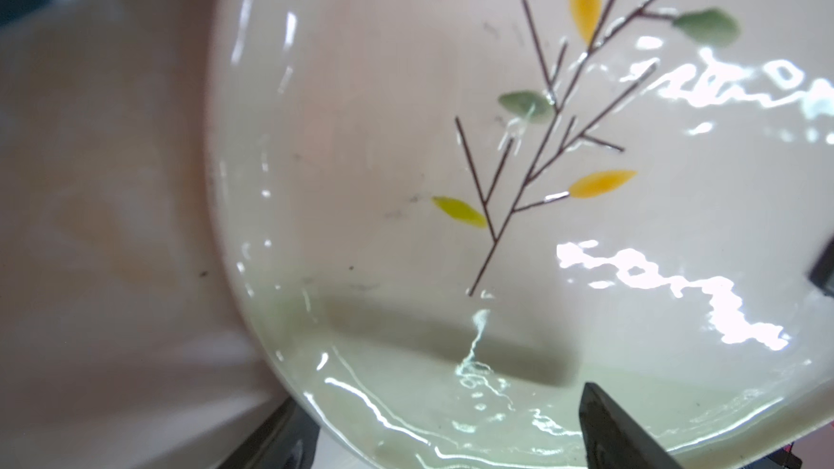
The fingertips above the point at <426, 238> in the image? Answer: No.
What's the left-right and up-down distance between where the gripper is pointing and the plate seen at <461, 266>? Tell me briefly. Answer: I'd say 0.1 inches to the right and 1.7 inches up.
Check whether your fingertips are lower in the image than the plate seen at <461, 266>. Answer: Yes.
